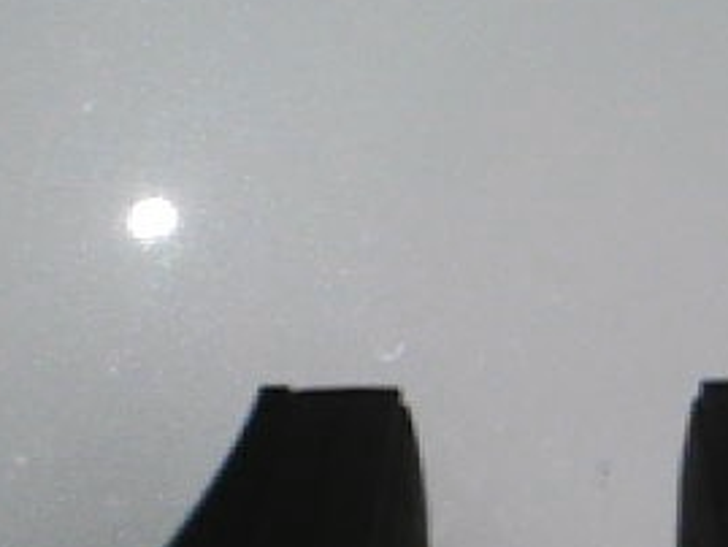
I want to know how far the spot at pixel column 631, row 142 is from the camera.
about 40.2 cm
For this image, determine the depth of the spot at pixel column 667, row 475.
about 34.8 cm
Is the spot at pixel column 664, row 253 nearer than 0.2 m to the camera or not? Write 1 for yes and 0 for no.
0
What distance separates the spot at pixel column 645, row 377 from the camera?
about 36.2 cm
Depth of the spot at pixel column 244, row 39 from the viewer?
about 41.7 cm
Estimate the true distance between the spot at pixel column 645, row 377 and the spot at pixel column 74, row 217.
about 16.3 cm
